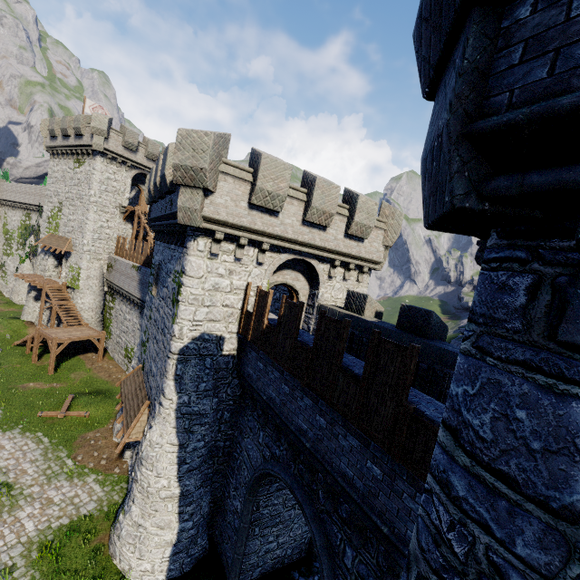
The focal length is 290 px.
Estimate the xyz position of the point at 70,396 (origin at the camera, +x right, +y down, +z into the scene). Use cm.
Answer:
(-1633, 791, 2155)

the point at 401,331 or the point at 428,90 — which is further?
the point at 401,331

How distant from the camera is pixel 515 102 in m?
1.84

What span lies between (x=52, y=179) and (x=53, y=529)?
34.3m

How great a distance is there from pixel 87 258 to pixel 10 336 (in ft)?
37.1

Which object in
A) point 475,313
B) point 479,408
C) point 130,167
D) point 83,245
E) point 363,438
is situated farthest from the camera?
point 130,167

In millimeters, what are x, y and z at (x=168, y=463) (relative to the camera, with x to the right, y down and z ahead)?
(-4794, 6826, 11406)

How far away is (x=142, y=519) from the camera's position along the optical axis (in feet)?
37.5

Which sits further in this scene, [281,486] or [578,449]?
[281,486]

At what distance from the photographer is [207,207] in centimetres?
1041

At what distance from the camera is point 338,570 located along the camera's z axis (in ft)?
23.9

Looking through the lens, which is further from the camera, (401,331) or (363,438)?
(401,331)

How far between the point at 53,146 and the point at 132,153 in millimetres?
9246

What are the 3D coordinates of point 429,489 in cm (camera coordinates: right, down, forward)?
(123, 177, 256)

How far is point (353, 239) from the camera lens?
14297 millimetres

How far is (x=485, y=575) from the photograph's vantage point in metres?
2.07

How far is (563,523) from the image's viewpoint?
1777mm

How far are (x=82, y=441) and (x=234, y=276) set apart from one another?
51.6ft

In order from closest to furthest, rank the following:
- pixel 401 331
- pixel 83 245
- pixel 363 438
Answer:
pixel 363 438 < pixel 401 331 < pixel 83 245

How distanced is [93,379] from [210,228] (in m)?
22.5

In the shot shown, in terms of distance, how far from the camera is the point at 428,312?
1012cm

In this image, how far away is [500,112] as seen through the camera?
6.25ft

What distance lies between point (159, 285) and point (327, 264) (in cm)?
899
